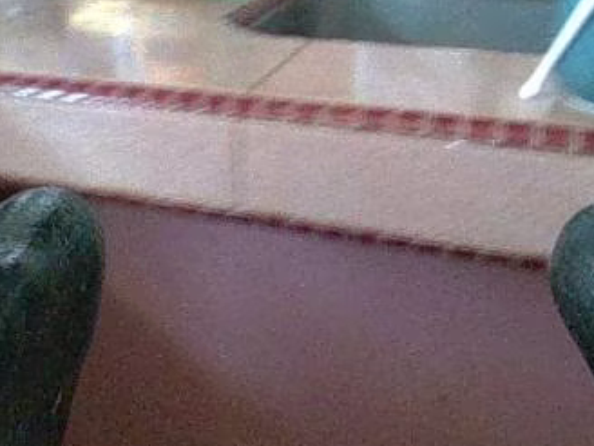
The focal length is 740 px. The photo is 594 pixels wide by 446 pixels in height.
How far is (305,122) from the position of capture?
0.421 m

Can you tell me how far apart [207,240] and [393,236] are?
16.8 centimetres

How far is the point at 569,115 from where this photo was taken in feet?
1.328

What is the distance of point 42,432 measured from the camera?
0.078 metres

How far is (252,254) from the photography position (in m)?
0.542

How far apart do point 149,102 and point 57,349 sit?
0.387 meters

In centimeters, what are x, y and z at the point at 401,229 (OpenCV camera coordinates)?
(6.1, 0.3, 43.1)

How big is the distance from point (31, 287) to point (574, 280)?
2.68 inches

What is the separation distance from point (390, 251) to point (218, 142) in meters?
0.146

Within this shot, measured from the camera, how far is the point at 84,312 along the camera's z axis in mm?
91

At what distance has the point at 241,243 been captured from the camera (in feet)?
1.774

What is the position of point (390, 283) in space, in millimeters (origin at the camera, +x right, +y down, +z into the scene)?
(65, 42, 518)

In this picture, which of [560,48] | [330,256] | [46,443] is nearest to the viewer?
[46,443]

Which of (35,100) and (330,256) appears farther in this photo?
(330,256)

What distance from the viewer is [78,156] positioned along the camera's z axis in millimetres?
478

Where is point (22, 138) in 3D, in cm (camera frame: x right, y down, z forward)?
(-18.6, -5.7, 48.6)

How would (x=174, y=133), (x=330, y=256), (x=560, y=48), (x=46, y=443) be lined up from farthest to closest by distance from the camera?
(x=330, y=256)
(x=174, y=133)
(x=560, y=48)
(x=46, y=443)

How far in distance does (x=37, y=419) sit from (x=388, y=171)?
352 mm

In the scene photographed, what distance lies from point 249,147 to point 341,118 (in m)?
0.060

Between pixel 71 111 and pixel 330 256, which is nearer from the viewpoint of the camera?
pixel 71 111

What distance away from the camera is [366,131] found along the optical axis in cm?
41.1

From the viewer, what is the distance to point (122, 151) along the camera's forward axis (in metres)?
0.466

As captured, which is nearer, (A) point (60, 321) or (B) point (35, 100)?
(A) point (60, 321)
